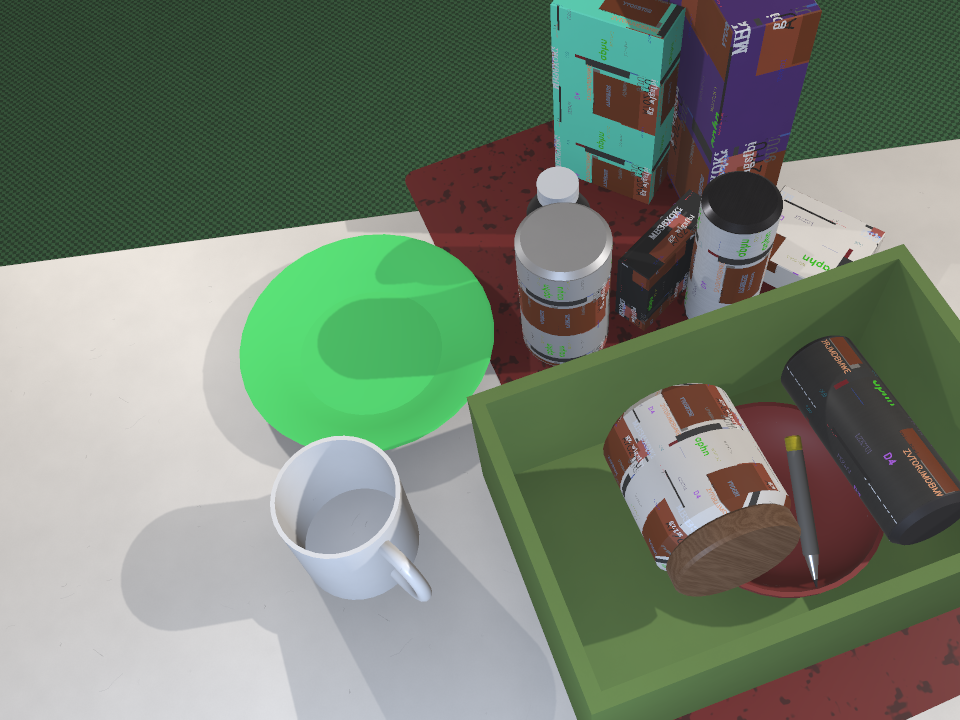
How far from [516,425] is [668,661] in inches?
7.06

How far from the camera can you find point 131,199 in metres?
2.129

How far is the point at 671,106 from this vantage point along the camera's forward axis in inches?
29.90

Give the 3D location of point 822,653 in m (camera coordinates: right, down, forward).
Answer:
(0.209, 0.179, 0.601)

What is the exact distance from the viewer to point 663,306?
761mm

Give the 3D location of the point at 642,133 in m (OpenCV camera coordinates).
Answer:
(0.125, -0.174, 0.756)

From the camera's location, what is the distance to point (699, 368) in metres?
0.666

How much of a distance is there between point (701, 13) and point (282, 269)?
0.385 m

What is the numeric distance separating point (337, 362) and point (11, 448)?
0.846 feet

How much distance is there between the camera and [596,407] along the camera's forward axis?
2.171 ft

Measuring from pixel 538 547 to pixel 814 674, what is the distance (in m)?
0.212

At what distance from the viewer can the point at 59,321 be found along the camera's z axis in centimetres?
81.5

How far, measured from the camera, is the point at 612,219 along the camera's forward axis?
2.684 ft

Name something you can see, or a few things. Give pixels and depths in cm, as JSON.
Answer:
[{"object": "mug", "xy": [344, 515], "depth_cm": 70.2}, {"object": "jar", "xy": [700, 489], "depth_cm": 55.5}]

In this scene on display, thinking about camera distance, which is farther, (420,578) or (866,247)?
(866,247)

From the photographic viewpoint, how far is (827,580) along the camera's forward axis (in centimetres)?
62.9

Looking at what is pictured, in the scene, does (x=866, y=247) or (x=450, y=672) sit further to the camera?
(x=866, y=247)
